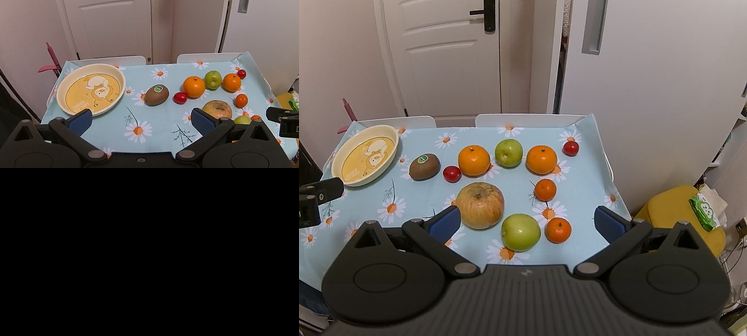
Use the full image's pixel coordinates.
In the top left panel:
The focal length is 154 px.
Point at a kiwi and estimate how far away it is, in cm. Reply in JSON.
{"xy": [157, 95], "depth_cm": 37.4}
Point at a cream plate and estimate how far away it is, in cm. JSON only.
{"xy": [90, 90], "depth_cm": 43.4}
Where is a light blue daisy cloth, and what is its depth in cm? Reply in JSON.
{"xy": [143, 130], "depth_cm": 33.7}
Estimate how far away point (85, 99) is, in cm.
40.6
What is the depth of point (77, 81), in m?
0.46
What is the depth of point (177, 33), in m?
1.20
